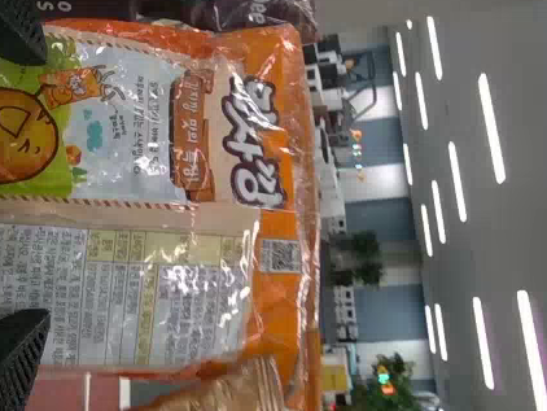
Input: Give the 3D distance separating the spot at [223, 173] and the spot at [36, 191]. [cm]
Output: 6.9 cm.
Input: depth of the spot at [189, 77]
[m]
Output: 0.206 m.
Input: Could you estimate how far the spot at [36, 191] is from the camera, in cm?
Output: 17.3 cm.
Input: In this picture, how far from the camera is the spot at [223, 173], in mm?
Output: 201 mm.
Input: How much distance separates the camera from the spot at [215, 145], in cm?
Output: 20.2 cm.
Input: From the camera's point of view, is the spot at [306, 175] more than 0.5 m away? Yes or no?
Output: No.
